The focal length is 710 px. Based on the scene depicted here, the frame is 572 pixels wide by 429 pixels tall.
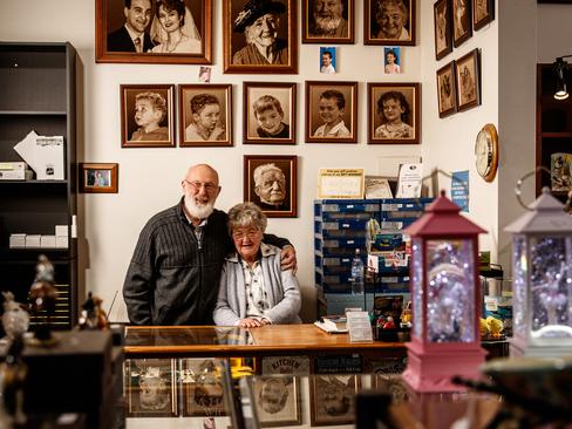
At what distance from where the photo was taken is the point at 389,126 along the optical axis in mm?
5812

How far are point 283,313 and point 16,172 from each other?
93.1 inches

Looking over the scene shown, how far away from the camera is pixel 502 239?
4.03 metres

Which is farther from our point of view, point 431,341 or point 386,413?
point 431,341

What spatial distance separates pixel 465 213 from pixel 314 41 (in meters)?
2.03

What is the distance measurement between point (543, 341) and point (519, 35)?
2.55 meters

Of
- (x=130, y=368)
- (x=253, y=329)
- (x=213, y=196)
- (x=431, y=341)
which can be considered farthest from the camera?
(x=213, y=196)

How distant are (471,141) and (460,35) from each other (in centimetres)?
72

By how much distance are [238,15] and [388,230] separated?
6.89 ft

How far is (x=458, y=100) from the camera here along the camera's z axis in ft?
15.5

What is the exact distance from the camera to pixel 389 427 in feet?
5.37

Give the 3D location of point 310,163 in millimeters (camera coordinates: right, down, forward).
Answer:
(196, -414, 5778)

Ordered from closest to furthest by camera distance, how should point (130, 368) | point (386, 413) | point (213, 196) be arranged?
point (386, 413), point (130, 368), point (213, 196)

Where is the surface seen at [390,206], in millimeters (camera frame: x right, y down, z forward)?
(764, -56, 5169)

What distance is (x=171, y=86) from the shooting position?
5647mm

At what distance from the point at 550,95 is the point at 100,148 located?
11.0 ft

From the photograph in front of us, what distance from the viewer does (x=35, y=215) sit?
18.4ft

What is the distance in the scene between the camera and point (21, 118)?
559cm

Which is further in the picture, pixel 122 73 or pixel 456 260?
pixel 122 73

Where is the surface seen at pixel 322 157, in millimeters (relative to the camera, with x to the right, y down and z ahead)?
(301, -462, 5787)

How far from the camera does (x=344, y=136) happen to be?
5783 mm

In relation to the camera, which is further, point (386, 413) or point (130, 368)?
point (130, 368)

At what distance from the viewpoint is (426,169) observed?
5703 millimetres
